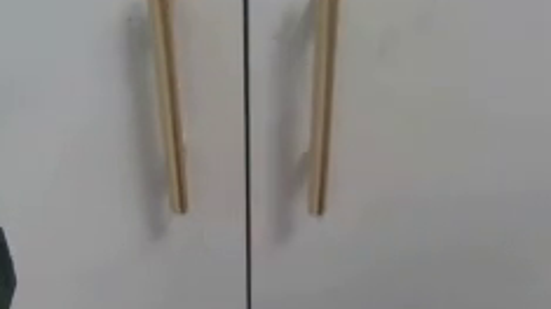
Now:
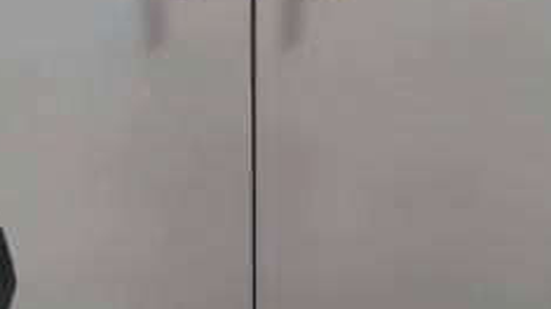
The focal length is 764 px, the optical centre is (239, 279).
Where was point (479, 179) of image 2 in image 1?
out of view
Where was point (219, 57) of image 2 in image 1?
[216, 249]
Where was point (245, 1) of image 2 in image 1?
[240, 207]
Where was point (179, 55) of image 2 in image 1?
[178, 248]
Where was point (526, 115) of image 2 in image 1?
[507, 293]
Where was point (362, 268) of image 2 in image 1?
out of view
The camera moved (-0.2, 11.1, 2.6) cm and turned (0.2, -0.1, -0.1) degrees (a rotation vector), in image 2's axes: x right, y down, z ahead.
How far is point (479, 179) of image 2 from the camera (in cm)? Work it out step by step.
Match in image 1: out of view, so can't triangulate
Depth by eye ~ 49.7 cm
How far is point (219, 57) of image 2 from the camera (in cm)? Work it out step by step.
Match in image 1: (216, 249)
Lens distortion: small
Corrected for the turn = (216, 249) rotated by (-0.2, 0.1, 0.1) degrees = (217, 252)
Disparity in y = 252 - 57 = 195 px
Pixels from centre = 252 - 279 = -27 px
Depth = (focal length * move down - pixels from centre * move ahead) / disparity = (764 * 11.1 - (-27) * 2.6) / 195 = (8480.4 - (-70.2)) / 195 = 8550.6 / 195 = 43.8 cm
